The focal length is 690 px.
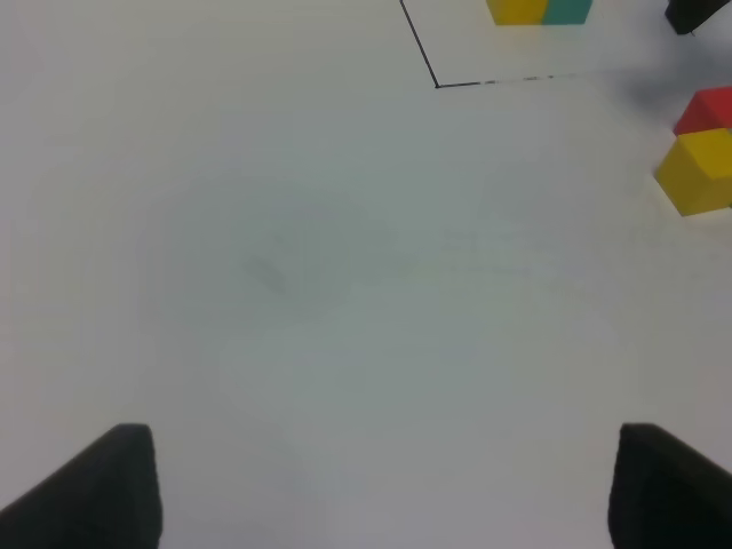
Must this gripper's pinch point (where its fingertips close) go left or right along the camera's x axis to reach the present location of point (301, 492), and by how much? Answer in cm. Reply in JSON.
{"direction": "left", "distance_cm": 3.7}

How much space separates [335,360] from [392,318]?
43 millimetres

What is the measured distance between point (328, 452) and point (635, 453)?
25.4cm

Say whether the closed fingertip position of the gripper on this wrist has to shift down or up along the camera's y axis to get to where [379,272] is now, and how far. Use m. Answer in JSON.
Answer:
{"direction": "up", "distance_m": 0.034}

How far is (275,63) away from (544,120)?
200 mm

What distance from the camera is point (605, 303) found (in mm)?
414

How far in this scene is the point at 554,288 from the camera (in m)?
0.417

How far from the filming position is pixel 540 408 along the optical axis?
372 mm

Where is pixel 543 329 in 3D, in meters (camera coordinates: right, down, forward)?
(0.099, 0.029, 0.400)

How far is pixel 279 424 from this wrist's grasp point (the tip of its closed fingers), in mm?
238

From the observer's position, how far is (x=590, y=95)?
52.1 cm

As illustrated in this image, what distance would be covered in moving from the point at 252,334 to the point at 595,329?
7.72 inches

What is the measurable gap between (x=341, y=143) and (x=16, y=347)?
9.16 inches

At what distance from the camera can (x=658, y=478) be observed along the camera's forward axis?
10.1cm

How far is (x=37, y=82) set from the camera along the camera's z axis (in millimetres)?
474

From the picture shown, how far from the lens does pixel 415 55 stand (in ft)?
1.735

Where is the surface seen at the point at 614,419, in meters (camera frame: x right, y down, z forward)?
(0.129, 0.074, 0.372)

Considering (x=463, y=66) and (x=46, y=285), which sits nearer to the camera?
(x=46, y=285)

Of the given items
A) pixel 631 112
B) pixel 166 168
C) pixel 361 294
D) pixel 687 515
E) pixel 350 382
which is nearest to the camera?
pixel 687 515

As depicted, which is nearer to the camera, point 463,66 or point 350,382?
point 350,382

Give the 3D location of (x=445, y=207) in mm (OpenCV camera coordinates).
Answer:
(47, -46, 445)

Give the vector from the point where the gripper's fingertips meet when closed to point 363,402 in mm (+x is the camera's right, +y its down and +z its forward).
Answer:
(-8, 34, 240)

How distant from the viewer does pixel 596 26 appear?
1.870ft

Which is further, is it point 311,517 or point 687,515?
point 311,517

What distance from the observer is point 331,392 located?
0.365m

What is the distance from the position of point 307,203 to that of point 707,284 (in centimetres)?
25.2

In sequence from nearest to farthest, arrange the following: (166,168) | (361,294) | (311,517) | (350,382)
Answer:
1. (311,517)
2. (350,382)
3. (361,294)
4. (166,168)
